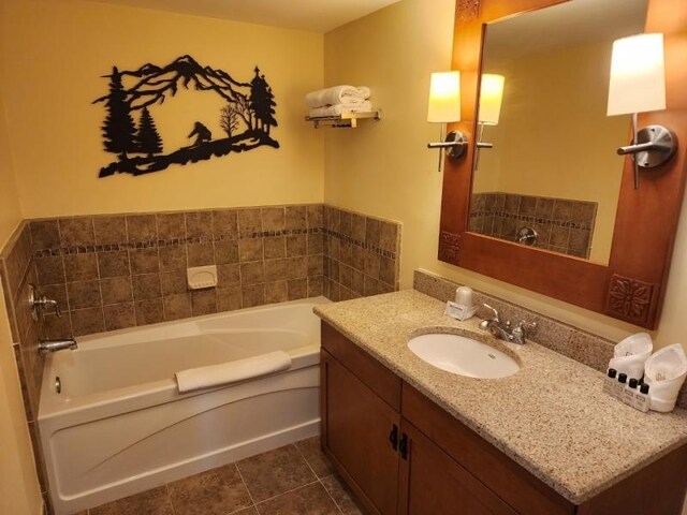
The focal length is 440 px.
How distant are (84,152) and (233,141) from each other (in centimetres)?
81

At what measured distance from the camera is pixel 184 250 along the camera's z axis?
272 cm

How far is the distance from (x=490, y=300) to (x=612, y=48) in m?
0.97

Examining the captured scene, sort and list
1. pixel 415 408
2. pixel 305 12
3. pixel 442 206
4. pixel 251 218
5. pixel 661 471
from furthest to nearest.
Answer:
pixel 251 218 → pixel 305 12 → pixel 442 206 → pixel 415 408 → pixel 661 471

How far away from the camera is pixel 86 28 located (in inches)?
89.0

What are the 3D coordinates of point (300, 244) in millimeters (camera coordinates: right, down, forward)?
(-304, -94, 3090)

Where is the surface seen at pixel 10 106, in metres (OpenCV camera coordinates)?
(-1.65, -0.74, 2.18)

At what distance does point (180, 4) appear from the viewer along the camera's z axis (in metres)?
2.29

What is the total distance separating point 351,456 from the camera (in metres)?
1.90

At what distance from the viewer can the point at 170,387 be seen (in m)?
2.02

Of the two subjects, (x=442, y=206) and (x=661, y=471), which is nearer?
(x=661, y=471)

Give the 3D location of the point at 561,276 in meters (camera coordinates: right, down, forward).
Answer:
(0.76, 0.07, 1.53)

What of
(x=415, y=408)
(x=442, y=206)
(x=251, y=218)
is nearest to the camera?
(x=415, y=408)

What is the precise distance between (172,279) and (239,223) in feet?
1.77

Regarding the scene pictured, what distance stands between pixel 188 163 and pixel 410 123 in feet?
4.38

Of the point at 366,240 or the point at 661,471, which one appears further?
the point at 366,240

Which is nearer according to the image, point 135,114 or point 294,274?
point 135,114

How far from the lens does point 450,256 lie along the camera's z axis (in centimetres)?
200

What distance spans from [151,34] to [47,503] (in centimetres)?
233

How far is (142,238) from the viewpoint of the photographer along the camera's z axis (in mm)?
2592

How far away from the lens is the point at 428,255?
218cm

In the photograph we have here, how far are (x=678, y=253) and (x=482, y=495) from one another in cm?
87

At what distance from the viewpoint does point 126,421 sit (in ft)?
6.46
